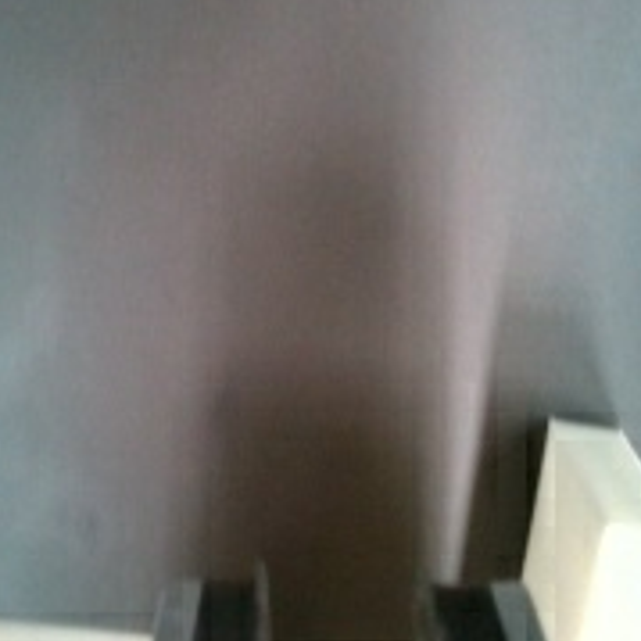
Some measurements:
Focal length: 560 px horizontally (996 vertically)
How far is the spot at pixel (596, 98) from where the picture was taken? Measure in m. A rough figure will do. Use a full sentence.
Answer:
The camera is separated from the spot at pixel (596, 98) by 0.13 m.
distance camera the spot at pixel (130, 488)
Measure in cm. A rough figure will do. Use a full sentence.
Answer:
The range from the camera to the spot at pixel (130, 488) is 15 cm.
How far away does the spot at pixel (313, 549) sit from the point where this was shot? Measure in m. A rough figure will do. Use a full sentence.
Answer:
The spot at pixel (313, 549) lies at roughly 0.16 m from the camera.
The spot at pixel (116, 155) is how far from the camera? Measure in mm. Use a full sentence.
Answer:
The spot at pixel (116, 155) appears at a camera distance of 130 mm.
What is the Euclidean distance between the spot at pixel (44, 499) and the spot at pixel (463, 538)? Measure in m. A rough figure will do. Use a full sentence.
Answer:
The direct distance between the spot at pixel (44, 499) and the spot at pixel (463, 538) works out to 0.11 m.
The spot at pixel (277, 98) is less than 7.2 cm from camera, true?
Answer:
Nope.
